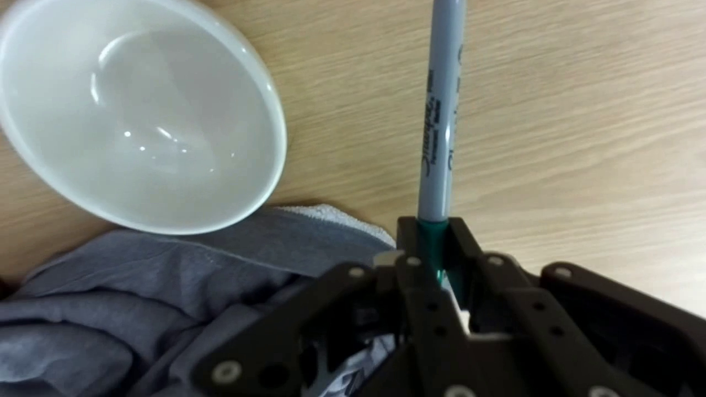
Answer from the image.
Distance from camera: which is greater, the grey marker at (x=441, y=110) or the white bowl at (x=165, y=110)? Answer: The white bowl.
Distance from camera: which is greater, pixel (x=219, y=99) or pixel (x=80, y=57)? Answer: Pixel (x=219, y=99).
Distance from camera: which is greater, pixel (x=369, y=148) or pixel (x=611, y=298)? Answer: Pixel (x=369, y=148).
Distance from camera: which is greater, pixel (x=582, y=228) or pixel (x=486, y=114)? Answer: Pixel (x=582, y=228).
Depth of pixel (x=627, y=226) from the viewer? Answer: 12.4 inches.
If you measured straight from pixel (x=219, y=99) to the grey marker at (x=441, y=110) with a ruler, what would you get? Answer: 5.5 inches.
